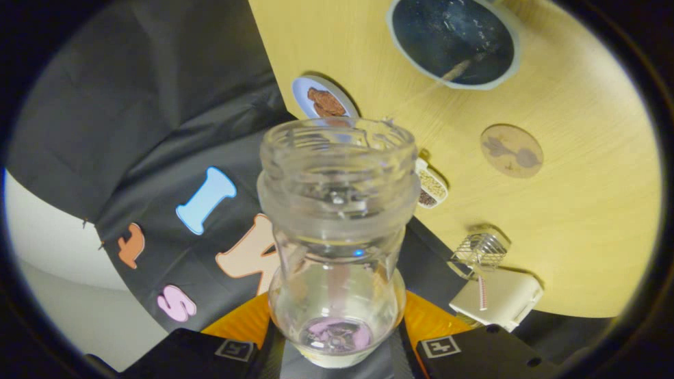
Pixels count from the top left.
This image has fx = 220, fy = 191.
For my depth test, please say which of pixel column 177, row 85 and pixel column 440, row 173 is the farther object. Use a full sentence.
Of pixel column 177, row 85 and pixel column 440, row 173, the one farther from the camera is pixel column 177, row 85.
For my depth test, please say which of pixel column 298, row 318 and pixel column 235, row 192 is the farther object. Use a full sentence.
Of pixel column 298, row 318 and pixel column 235, row 192, the one farther from the camera is pixel column 235, row 192.
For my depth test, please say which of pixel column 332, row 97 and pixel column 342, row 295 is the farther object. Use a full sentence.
Of pixel column 332, row 97 and pixel column 342, row 295, the one farther from the camera is pixel column 332, row 97.
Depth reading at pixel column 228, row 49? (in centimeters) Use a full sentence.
As far as I can tell, pixel column 228, row 49 is 64.3 centimetres from the camera.
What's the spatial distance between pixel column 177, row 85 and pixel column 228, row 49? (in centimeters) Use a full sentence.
Going straight from pixel column 177, row 85 to pixel column 228, row 49 covers 25.8 centimetres.
